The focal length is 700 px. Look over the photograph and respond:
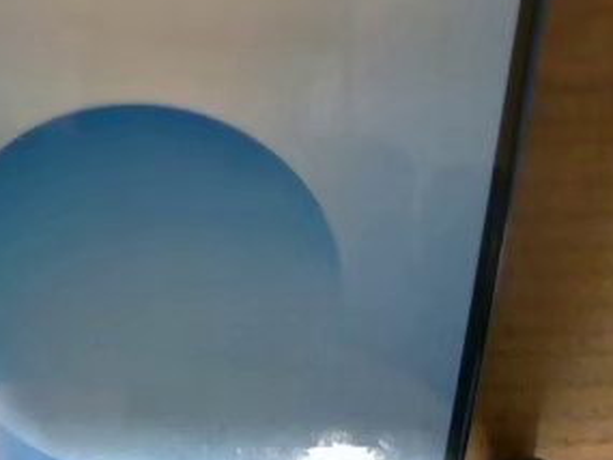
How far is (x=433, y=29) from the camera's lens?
0.223ft

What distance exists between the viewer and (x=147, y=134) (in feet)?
0.22

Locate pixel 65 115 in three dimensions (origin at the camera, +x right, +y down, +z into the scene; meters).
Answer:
(-0.023, -0.011, 0.064)

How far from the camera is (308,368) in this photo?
0.08m

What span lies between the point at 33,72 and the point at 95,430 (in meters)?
0.04

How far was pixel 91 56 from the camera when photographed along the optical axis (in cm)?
6.3

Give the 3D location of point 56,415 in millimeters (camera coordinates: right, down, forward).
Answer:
(-29, 22, 76)

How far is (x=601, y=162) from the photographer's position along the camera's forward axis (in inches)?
3.39

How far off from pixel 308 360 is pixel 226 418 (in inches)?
0.46

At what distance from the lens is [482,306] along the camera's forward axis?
0.08 metres

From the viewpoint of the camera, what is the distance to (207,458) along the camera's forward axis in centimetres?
8.2

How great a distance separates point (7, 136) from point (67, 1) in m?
0.01

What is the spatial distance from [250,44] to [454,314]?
0.121ft

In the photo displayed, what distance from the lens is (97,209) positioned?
6.8cm

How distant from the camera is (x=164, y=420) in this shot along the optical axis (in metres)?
0.08

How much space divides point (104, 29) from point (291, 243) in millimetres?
28

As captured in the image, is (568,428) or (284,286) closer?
(284,286)

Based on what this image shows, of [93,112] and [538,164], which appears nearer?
[93,112]

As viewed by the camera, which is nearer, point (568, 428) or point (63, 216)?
point (63, 216)

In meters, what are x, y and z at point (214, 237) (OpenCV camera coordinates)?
(-0.010, 0.001, 0.072)
